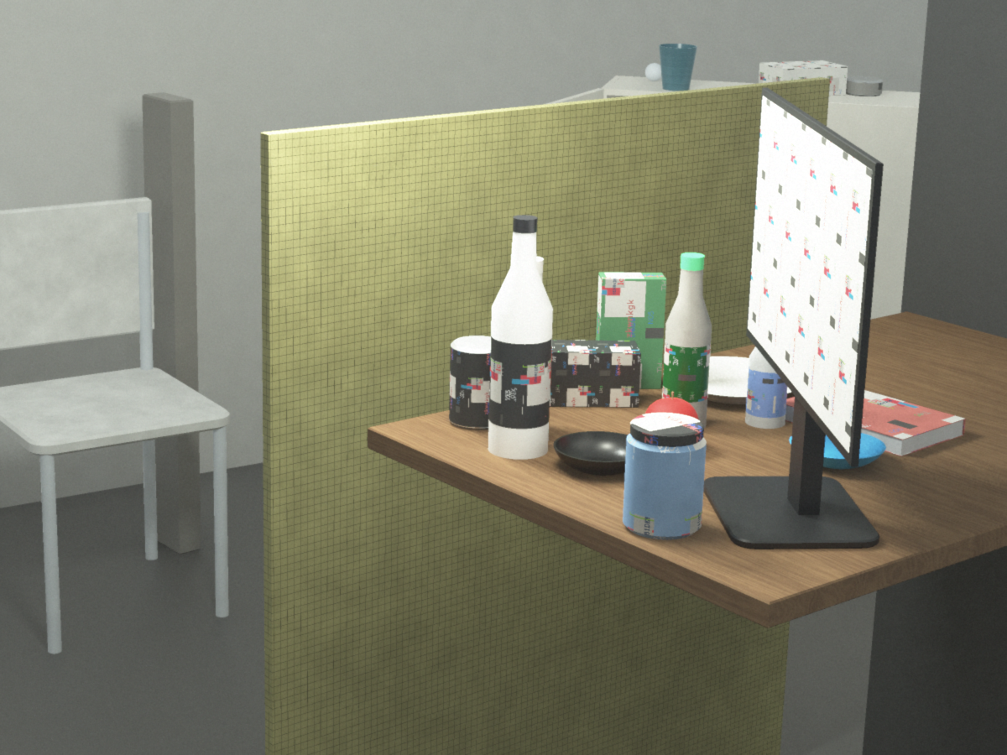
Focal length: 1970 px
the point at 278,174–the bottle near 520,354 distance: 0.46m
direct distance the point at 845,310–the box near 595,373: 0.68m
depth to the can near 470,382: 2.56m
